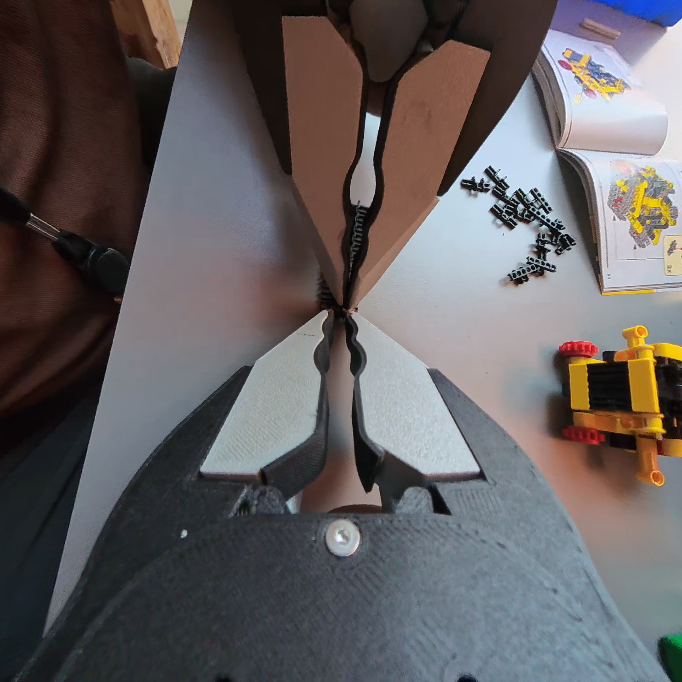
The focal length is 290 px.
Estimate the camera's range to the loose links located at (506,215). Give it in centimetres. 19 cm
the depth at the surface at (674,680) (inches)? 6 in
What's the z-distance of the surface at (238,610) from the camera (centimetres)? 4 cm
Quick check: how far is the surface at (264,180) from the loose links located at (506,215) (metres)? 0.16 m
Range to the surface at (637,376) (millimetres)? 133 mm
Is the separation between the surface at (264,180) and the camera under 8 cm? No
